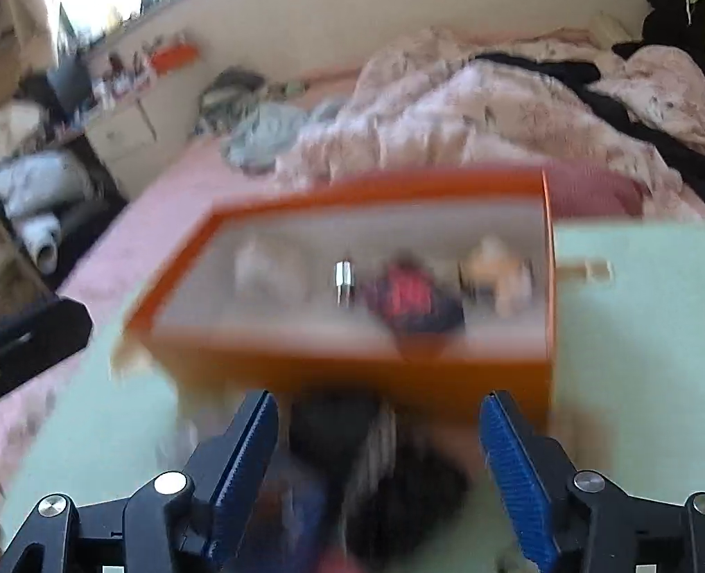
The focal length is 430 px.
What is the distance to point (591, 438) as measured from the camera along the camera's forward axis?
15.8 cm

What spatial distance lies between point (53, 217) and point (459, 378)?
1.82 meters

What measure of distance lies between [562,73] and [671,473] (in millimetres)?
843

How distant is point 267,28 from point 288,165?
960 mm

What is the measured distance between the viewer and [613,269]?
8.71 inches

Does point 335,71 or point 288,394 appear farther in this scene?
point 335,71

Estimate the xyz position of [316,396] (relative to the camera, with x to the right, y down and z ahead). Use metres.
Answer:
(-0.015, 0.045, 0.171)

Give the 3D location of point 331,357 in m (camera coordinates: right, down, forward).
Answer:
(-0.008, 0.027, 0.162)

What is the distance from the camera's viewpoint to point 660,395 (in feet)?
0.52

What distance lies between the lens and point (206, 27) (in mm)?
1309

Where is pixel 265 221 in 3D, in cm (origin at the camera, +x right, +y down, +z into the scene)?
(-6.0, -4.5, 28.6)

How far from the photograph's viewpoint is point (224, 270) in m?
0.30

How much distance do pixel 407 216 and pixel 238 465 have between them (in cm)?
19.3

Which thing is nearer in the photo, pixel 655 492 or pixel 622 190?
pixel 655 492

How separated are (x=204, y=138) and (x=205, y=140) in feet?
0.13

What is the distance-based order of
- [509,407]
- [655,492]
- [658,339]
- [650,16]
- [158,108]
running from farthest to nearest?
[158,108] → [650,16] → [658,339] → [655,492] → [509,407]

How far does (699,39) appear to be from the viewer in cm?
55.9

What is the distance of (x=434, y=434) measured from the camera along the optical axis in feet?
0.61

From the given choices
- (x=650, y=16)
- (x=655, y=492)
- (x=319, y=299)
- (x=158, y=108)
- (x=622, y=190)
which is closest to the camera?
(x=655, y=492)

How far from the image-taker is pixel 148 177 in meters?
1.43

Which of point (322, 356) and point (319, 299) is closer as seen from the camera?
point (322, 356)

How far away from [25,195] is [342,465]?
179.9 cm

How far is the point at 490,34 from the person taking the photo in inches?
41.36
